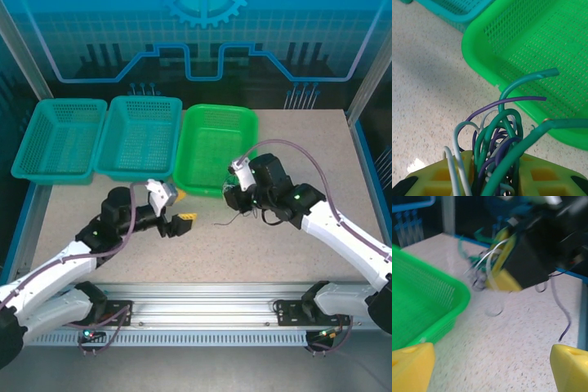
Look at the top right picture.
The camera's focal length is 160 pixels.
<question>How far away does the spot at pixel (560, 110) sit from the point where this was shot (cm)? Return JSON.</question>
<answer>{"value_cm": 28.1}</answer>
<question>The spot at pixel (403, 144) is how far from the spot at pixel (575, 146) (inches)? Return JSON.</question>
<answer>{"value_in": 11.8}</answer>
